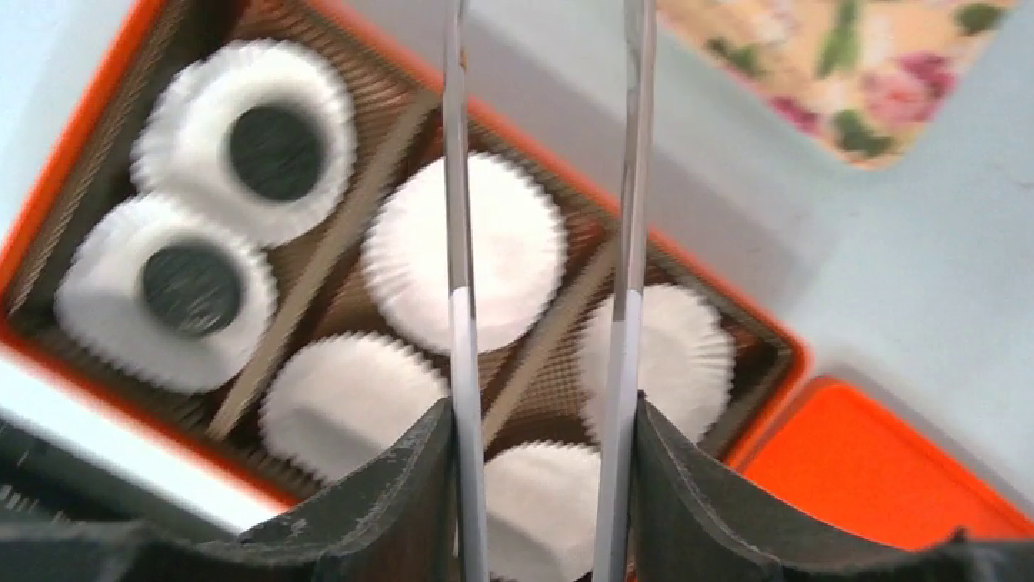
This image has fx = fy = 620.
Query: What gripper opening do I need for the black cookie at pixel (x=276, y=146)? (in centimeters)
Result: 4
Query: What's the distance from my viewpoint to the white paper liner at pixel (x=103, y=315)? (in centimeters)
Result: 29
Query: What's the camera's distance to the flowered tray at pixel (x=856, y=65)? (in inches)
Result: 12
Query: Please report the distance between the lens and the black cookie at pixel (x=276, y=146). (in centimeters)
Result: 29
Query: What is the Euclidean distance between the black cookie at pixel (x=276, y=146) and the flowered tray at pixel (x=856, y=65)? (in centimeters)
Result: 29
